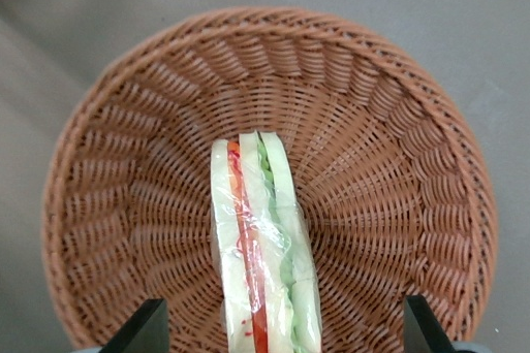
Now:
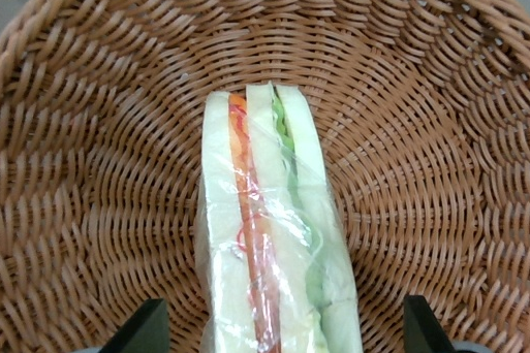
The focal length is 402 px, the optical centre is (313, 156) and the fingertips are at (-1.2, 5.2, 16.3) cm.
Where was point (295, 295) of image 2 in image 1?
[273, 278]
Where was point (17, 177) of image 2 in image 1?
[86, 209]
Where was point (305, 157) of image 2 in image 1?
[281, 186]
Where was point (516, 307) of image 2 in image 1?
[444, 279]
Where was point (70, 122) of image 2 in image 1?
[118, 167]
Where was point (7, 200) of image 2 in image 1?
[81, 226]
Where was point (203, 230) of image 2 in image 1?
[215, 240]
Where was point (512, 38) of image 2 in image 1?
[420, 94]
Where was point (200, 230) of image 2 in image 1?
[213, 240]
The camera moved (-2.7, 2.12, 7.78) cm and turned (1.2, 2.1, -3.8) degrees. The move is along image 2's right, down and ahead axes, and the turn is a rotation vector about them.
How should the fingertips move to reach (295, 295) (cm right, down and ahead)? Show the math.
Same point in image 1: (273, 278)
Lens distortion: small
Without the rotation = (273, 278) rotated by (-1.2, -2.1, 3.8) degrees = (249, 284)
Shift in x = 249 − 295 = -46 px
Pixels from centre = 249 − 313 = -64 px
Depth = (focal length × move right − pixels from centre × move ahead) / shift = (402 × (-2.7) − (-64) × 7.78) / (-46) = (-1085.4 − (-497.92)) / (-46) = -587.48 / (-46) = 12.8 cm
Right of the camera = (x − centre x) × depth / focal length = (295 − 313) × 12.8 / 402 = -0.6 cm
Down from the camera = (y − centre y) × depth / focal length = (295 − 156) × 12.8 / 402 = 4.4 cm
Offset = (right, down, depth) − fingertips = (-0.6, 4.4, 12.8) − (-1.2, 5.2, 16.3) = (0.6, -0.8, -3.5) cm
Between the fingers? maybe
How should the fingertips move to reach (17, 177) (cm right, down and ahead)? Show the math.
Same point in image 1: (86, 209)
Lens distortion: small
Without the rotation = (86, 209) rotated by (-1.2, -2.1, 3.8) degrees = (62, 203)
Shift in x = 62 − 17 = 45 px
Pixels from centre = 62 − 313 = -251 px
Depth = (focal length × move right − pixels from centre × move ahead) / shift = (402 × (-2.7) − (-251) × 7.78) / 45 = (-1085.4 − (-1952.78)) / 45 = 867.38 / 45 = 19.3 cm
Right of the camera = (x − centre x) × depth / focal length = (17 − 313) × 19.3 / 402 = -14.2 cm
Down from the camera = (y − centre y) × depth / focal length = (177 − 156) × 19.3 / 402 = 1.0 cm
Offset = (right, down, depth) − fingertips = (-14.2, 1.0, 19.3) − (-1.2, 5.2, 16.3) = (-13.0, -4.2, 3.0) cm
Between the fingers? no
